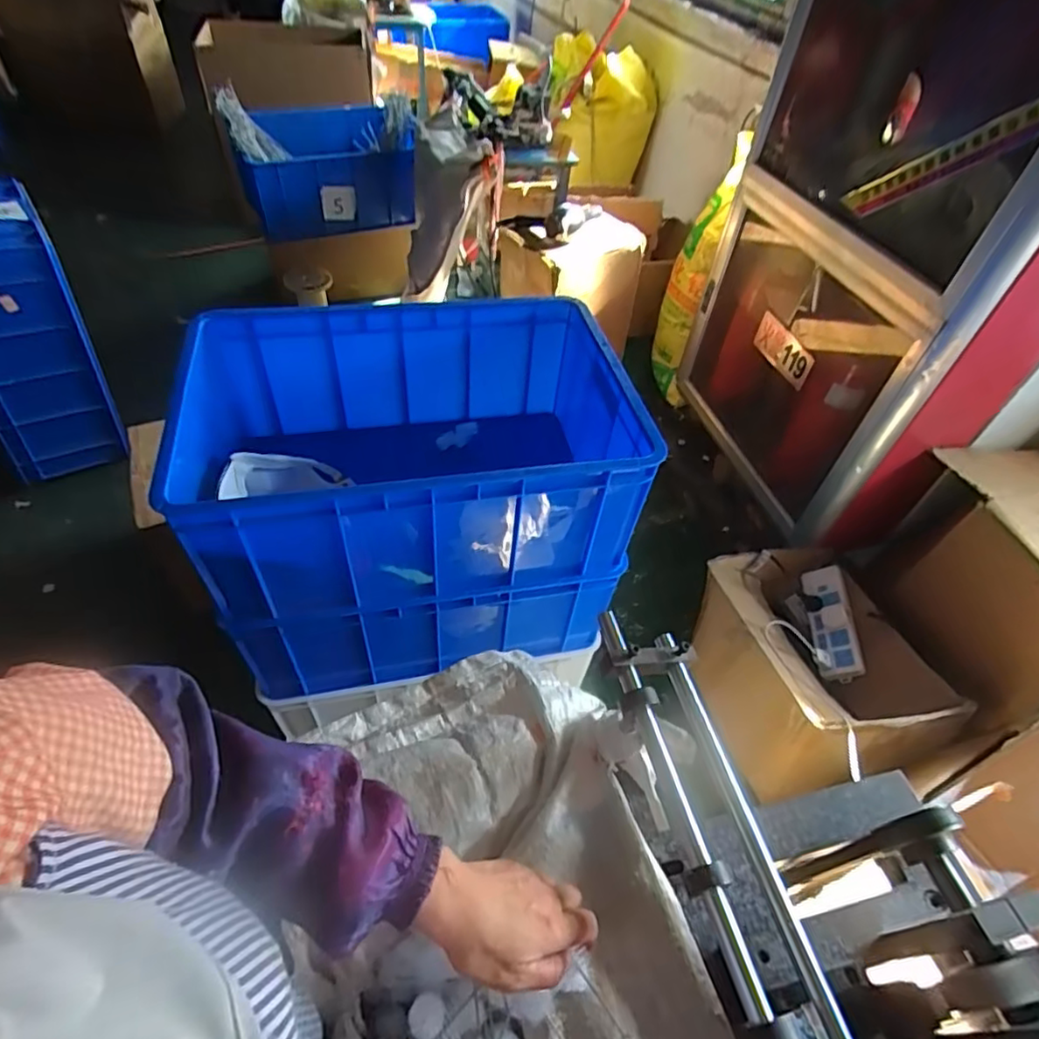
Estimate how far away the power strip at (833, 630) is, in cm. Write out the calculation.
Edge pixels: (817, 569), (843, 682)
Physical size: about 23.5 cm
Apparent size = sqrt((843 - 817)^2 + (682 - 569)^2) = 116 px
Focal length: about 600 px
Distance = focal length * physical size / apparent size = 600 * 23.5 / 116 = 121.6 cm
